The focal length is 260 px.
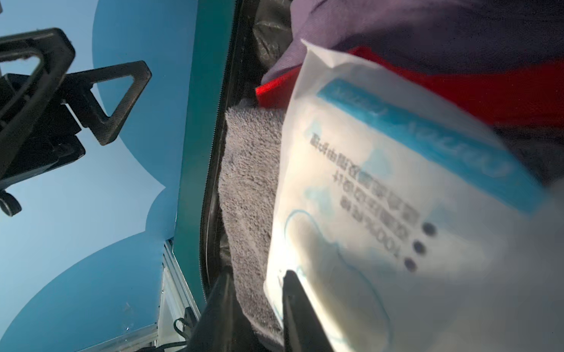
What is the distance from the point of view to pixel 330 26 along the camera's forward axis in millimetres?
169

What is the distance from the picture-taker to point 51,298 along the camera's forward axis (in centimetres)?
62.0

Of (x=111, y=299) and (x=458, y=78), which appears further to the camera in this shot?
(x=111, y=299)

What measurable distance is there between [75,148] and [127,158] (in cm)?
45.8

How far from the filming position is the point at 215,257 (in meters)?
0.275

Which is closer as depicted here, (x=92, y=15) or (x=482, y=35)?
(x=482, y=35)

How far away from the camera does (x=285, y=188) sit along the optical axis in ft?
0.433

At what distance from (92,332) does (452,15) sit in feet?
3.309

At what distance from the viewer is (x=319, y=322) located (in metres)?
0.076

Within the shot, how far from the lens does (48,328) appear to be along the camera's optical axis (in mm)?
649

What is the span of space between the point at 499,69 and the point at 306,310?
13.4 cm

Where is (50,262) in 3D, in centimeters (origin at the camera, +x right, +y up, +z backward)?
(-56.5, -19.8, -58.2)

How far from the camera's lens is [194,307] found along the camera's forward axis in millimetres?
595

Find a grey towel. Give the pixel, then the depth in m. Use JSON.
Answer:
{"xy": [247, 166], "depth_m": 0.193}

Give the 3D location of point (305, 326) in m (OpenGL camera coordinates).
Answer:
(0.006, -0.037, -0.074)

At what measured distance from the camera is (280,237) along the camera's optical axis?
5.41 inches

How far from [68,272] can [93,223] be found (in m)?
0.138

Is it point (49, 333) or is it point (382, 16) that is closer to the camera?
point (382, 16)

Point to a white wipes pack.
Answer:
(379, 206)
